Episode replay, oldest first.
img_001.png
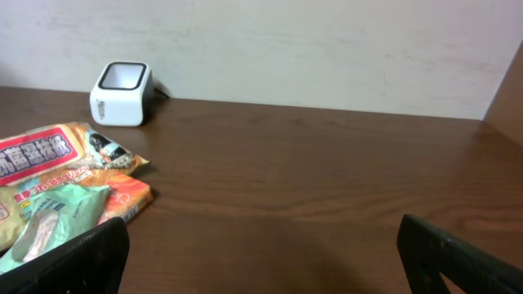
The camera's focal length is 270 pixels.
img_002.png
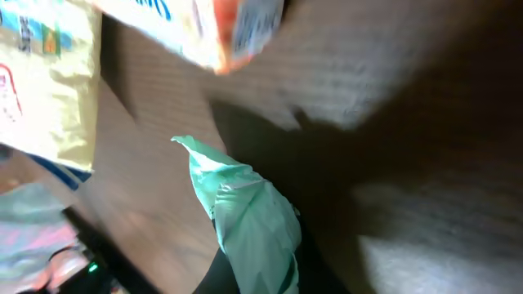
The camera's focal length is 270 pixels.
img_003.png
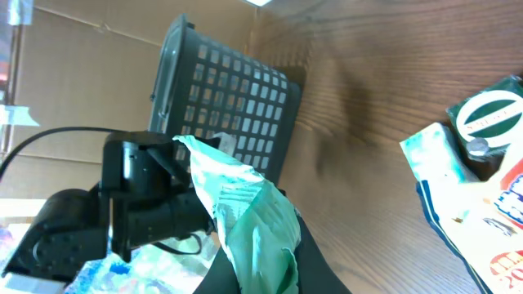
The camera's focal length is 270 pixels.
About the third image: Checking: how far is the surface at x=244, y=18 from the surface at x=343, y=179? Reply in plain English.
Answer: The distance of the surface at x=244, y=18 from the surface at x=343, y=179 is about 68.1 centimeters.
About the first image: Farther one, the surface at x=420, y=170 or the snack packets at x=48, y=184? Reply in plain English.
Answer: Depth comparison of the surface at x=420, y=170 and the snack packets at x=48, y=184: the farther is the surface at x=420, y=170.
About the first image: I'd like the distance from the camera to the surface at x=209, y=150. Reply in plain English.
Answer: The distance from the camera to the surface at x=209, y=150 is 42.7 centimeters.
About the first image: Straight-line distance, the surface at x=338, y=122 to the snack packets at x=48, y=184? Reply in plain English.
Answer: distance from the surface at x=338, y=122 to the snack packets at x=48, y=184 is roughly 48.2 centimeters
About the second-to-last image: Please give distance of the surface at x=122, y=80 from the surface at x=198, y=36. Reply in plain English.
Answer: Going straight from the surface at x=122, y=80 to the surface at x=198, y=36 covers 10.1 centimeters.
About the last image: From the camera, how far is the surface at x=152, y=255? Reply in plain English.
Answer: The surface at x=152, y=255 has a depth from the camera of 94.5 centimeters.
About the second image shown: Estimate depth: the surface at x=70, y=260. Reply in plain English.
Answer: Seen from the camera, the surface at x=70, y=260 lies at a depth of 46.8 centimeters.
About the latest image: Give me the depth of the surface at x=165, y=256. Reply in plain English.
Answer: Judging by eye, the surface at x=165, y=256 is 96.8 centimeters from the camera.
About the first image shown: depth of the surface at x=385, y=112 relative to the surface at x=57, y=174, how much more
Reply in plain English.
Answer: Along the optical axis, the surface at x=385, y=112 is offset behind the surface at x=57, y=174 by 32.4 centimeters.
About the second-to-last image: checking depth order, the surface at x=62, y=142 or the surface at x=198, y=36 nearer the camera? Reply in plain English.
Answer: Between the surface at x=62, y=142 and the surface at x=198, y=36, the one that comes first in depth is the surface at x=198, y=36.
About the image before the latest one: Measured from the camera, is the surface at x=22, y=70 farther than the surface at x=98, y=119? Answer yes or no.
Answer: No.
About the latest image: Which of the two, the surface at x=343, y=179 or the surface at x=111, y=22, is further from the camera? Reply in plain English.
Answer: When the surface at x=343, y=179 and the surface at x=111, y=22 are compared by camera distance, the farther is the surface at x=111, y=22.
